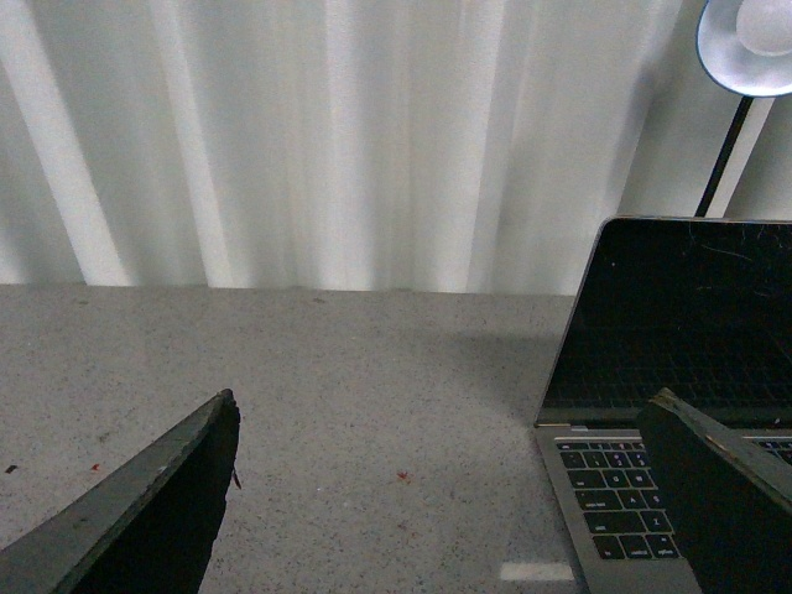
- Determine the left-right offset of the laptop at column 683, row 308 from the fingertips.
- Estimate: 19.8 cm right.
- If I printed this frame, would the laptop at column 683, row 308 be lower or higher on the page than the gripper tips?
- The laptop at column 683, row 308 is higher in the frame.
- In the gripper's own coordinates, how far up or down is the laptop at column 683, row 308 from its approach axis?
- Go 11.0 cm down.
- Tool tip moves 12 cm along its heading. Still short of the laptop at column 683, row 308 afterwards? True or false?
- True.
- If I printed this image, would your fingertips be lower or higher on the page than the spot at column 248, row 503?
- The fingertips are higher in the image.
